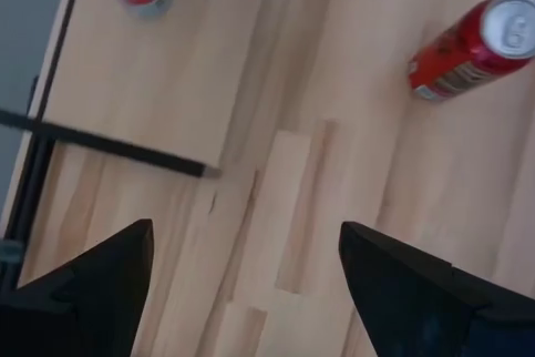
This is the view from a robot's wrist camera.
| offset from gripper axis to the can @ 499,37 (m; use signs: + is left and up) | -0.209, 0.065 |
| remaining stroke from the jaw tips to the can @ 499,37 (m) | 0.210 |
